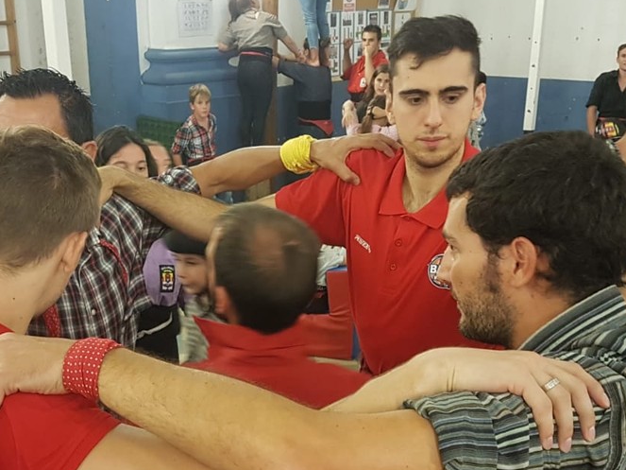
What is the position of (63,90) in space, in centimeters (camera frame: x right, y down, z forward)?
(-72, -42, 246)

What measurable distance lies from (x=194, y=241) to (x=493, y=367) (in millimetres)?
1217

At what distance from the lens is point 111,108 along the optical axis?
26.0 ft

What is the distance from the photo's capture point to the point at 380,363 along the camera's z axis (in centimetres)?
224

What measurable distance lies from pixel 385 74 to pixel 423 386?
5441 mm

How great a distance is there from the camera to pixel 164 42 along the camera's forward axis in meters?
8.01

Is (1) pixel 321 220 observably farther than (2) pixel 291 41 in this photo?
No

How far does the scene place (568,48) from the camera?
10.4 meters

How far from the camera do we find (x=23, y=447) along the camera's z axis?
1099 millimetres

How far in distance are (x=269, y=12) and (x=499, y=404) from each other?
825 cm

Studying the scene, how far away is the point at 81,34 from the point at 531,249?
720 centimetres

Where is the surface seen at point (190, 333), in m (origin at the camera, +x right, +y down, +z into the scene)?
(-0.26, 0.20, 1.74)

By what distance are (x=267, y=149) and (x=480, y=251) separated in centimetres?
135

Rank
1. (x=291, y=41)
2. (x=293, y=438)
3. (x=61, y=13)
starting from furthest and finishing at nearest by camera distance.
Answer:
(x=291, y=41) → (x=61, y=13) → (x=293, y=438)

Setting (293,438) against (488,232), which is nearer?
(293,438)

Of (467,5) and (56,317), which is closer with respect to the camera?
(56,317)

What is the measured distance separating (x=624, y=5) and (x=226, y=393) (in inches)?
390

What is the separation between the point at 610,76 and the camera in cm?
882

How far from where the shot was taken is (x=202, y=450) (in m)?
1.06

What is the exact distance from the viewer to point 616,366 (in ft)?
3.89

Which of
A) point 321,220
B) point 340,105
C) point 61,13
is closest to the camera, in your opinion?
point 321,220

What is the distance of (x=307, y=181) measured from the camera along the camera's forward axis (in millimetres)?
2462

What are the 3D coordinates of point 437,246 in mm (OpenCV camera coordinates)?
(306, 30, 2126)
